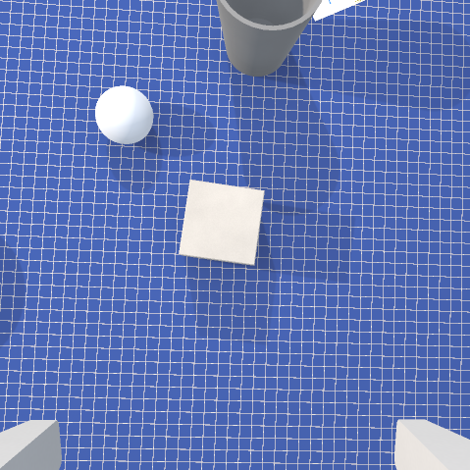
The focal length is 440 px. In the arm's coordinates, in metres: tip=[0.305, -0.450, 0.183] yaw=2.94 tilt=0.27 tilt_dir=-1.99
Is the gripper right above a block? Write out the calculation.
Block: pixel (222, 223)
Where the gripper would land: (218, 316)
Offset right in the picture ≈ 0.001 m
Offset up in the picture ≈ 0.070 m
Picture right, in the arm's axes = (cos(yaw), sin(yaw)) = (cos(2.94), sin(2.94)) = (-0.980, 0.200)
Picture up, in the arm's axes = (-sin(yaw), cos(yaw)) = (-0.200, -0.980)
Move = offset right × picture right + offset up × picture up = 0.001 × (-0.980, 0.200) + 0.070 × (-0.200, -0.980) = (-0.015, -0.068) m
Goal = tip + move = (0.305, -0.450) + (-0.015, -0.068) = (0.290, -0.518) m
Distance to move = √((-0.015)² + (-0.068)²) = 0.070 m
Lined up (within 0.02 m)? 0.070 ≥ 0.02, so no
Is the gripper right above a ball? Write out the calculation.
Ball: pixel (124, 115)
Where the gripper would land: (218, 316)
Offset right in the picture ≈ -0.069 m
Offset up in the picture ≈ 0.148 m
Picture right, in the arm's axes = (cos(yaw), sin(yaw)) = (cos(2.94), sin(2.94)) = (-0.980, 0.200)
Picture up, in the arm's axes = (-sin(yaw), cos(yaw)) = (-0.200, -0.980)
Move = offset right × picture right + offset up × picture up = -0.069 × (-0.980, 0.200) + 0.148 × (-0.200, -0.980) = (0.038, -0.159) m
Goal = tip + move = (0.305, -0.450) + (0.038, -0.159) = (0.343, -0.609) m
Distance to move = √(0.038² + (-0.159)²) = 0.163 m
Lined up (within 0.02 m)? 0.163 ≥ 0.02, so no
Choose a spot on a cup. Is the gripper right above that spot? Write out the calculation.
Cup: pixel (261, 41)
Where the gripper would land: (218, 316)
Offset right in the picture ≈ 0.027 m
Offset up in the picture ≈ 0.189 m
Picture right, in the arm's axes = (cos(yaw), sin(yaw)) = (cos(2.94), sin(2.94)) = (-0.980, 0.200)
Picture up, in the arm's axes = (-sin(yaw), cos(yaw)) = (-0.200, -0.980)
Move = offset right × picture right + offset up × picture up = 0.027 × (-0.980, 0.200) + 0.189 × (-0.200, -0.980) = (-0.064, -0.180) m
Goal = tip + move = (0.305, -0.450) + (-0.064, -0.180) = (0.241, -0.630) m
Distance to move = √((-0.064)² + (-0.180)²) = 0.191 m
Lined up (within 0.02 m)? 0.191 ≥ 0.02, so no
